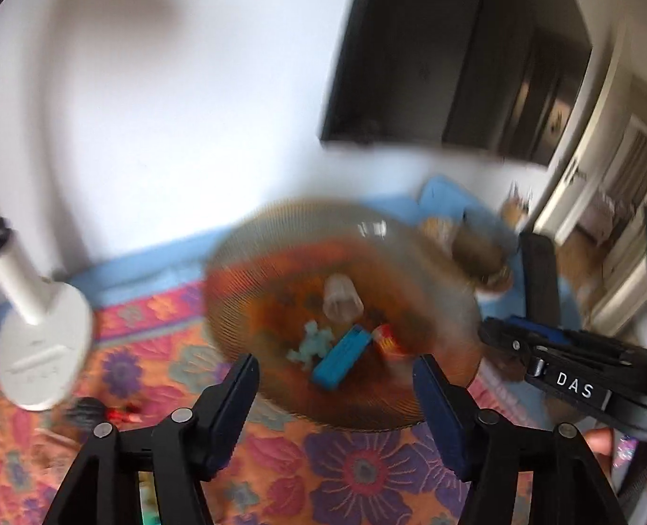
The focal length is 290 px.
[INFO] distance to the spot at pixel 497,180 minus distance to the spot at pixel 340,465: 62.7 cm
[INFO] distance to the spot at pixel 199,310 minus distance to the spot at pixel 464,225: -9.9 cm
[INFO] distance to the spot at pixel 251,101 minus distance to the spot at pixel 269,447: 10.2 cm
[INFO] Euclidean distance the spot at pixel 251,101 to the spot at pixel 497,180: 84.9 cm
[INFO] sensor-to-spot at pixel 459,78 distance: 30.3 cm
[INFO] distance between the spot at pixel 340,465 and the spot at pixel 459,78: 46.2 cm
